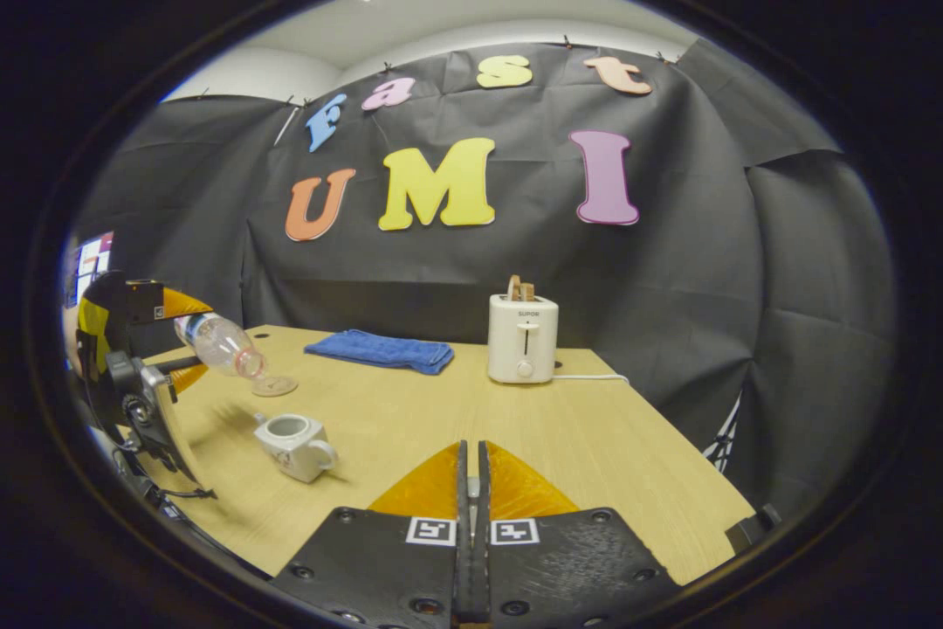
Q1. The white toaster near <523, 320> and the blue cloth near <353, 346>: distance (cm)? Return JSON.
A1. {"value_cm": 42.4}

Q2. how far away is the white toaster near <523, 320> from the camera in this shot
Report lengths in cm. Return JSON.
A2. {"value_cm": 48.6}

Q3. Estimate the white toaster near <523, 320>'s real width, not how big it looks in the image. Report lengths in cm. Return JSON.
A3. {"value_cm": 12.6}

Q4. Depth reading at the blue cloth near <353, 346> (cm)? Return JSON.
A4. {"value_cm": 63.8}

